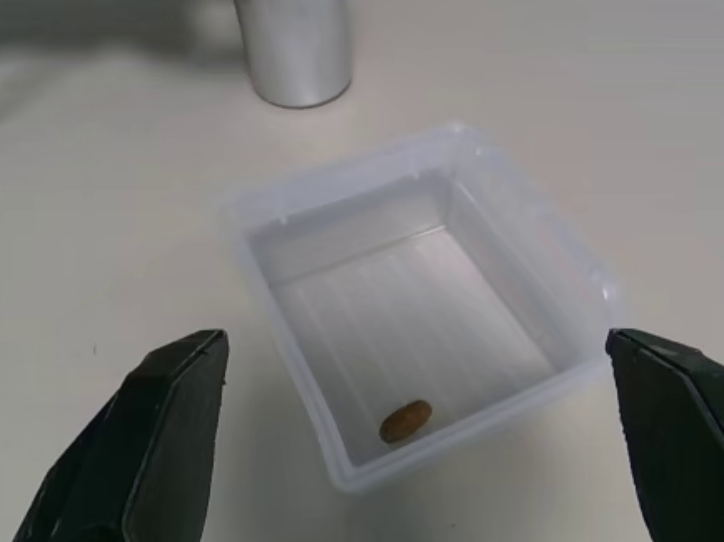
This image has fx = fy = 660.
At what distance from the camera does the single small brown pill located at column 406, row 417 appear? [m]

0.22 meters

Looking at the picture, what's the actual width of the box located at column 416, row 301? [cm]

12 centimeters

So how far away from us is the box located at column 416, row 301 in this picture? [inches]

10 inches

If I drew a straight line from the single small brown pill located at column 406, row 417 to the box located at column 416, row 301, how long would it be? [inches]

2 inches

